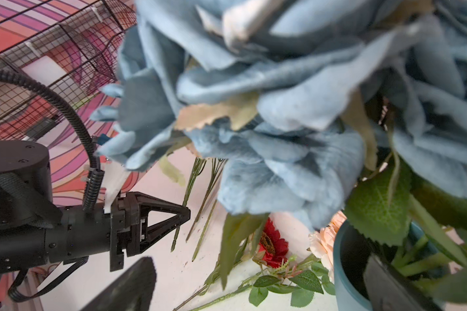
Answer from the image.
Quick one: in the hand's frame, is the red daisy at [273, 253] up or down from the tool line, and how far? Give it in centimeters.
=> down: 23.5 centimeters
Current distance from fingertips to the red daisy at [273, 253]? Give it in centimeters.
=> 30.4 centimeters
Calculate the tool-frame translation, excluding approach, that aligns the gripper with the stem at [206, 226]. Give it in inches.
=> left: 4.3 inches, down: 10.7 inches
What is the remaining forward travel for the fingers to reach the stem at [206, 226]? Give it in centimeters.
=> 28.3 centimeters
